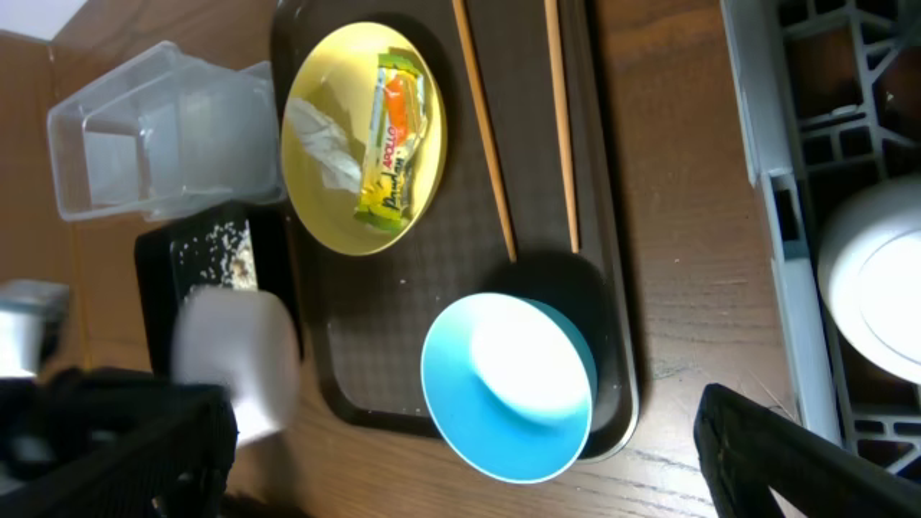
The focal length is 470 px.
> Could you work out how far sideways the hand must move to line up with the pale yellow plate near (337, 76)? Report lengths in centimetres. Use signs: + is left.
10.4
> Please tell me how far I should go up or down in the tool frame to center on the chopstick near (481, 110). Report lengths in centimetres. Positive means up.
2.9
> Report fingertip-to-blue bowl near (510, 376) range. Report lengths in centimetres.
24.5
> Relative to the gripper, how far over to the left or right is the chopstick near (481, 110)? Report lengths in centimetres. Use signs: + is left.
-1.6
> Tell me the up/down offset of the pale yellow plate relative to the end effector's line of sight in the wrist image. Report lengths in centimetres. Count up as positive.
4.6
